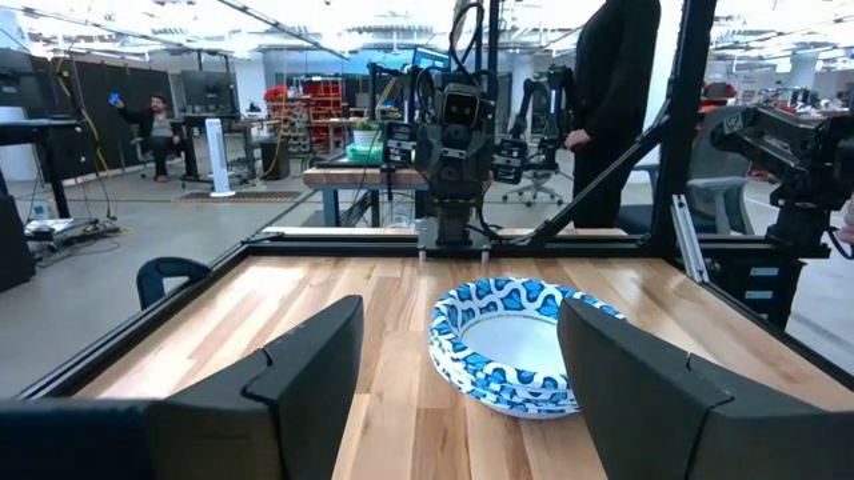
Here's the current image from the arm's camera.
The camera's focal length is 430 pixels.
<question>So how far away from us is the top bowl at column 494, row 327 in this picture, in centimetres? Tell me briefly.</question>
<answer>Close to 45.0 cm.</answer>
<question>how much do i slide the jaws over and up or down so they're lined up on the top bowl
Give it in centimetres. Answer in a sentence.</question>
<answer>Adjust 5.6 cm to the right and 18.0 cm down.</answer>
